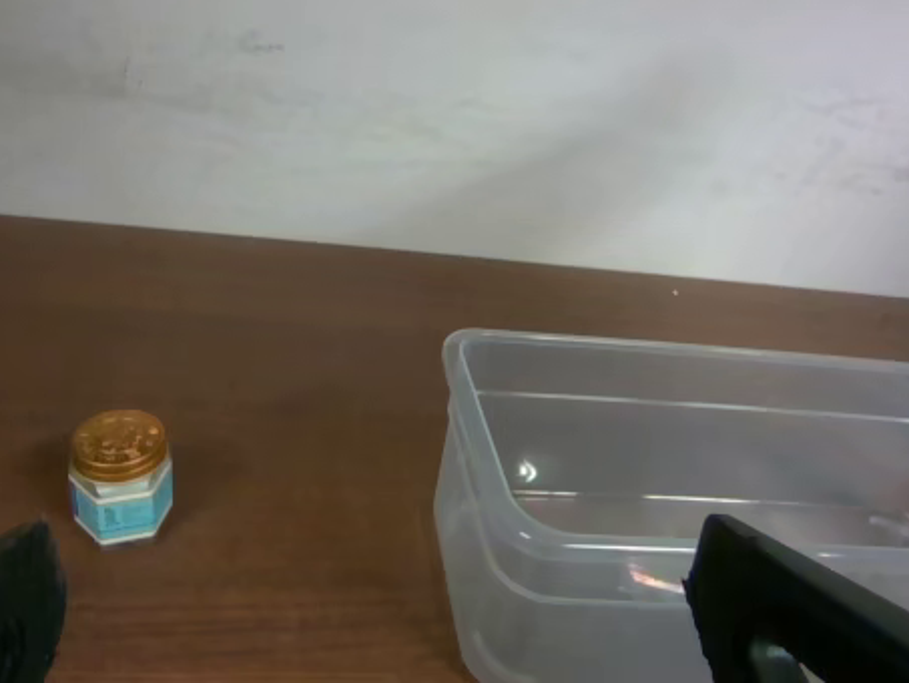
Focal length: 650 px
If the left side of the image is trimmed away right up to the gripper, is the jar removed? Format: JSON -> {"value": "yes"}
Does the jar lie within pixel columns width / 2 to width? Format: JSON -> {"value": "no"}
